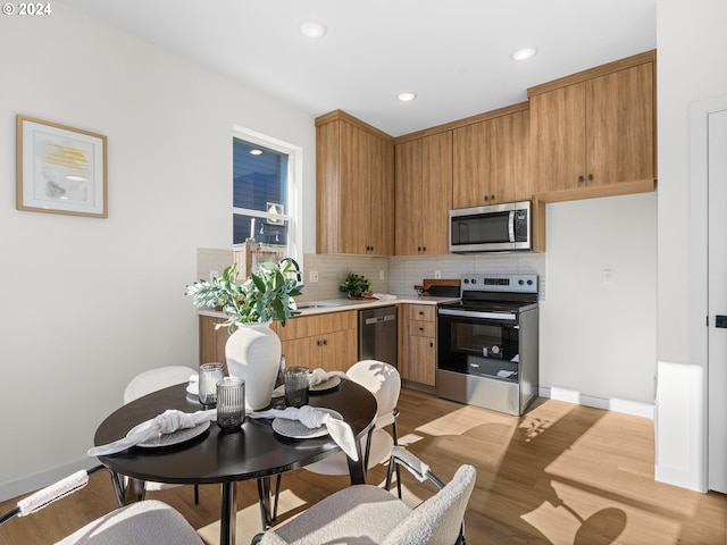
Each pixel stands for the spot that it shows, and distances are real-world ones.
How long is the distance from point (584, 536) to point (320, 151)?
3.49m

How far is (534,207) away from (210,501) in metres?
3.28

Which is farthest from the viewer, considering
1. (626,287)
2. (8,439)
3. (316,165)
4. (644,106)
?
(316,165)

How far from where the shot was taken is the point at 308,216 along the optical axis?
371 cm

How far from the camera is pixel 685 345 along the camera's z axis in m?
2.06

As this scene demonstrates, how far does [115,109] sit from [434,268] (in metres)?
3.26

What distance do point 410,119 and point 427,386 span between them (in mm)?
2723

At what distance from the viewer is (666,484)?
2.11 metres

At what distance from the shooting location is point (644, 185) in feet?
9.31

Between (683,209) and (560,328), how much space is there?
1.64m

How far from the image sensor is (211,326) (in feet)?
8.68

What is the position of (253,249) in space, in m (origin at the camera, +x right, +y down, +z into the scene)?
(-0.86, -0.18, 2.92)

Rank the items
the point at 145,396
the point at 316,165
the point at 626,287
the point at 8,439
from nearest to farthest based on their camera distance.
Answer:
the point at 145,396 → the point at 8,439 → the point at 626,287 → the point at 316,165

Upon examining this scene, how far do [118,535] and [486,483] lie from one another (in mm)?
1810

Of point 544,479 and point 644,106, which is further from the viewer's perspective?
point 644,106

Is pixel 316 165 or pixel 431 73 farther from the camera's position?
pixel 316 165

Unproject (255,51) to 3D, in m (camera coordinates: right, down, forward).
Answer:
(-0.76, -1.55, 2.61)

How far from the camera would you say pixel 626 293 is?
124 inches

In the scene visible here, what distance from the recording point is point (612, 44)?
101 inches

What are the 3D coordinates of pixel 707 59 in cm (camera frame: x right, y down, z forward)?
(186, -115, 202)

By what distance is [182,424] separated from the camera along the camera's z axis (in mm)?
1100

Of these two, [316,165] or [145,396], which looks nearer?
[145,396]

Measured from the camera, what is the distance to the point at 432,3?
217 centimetres
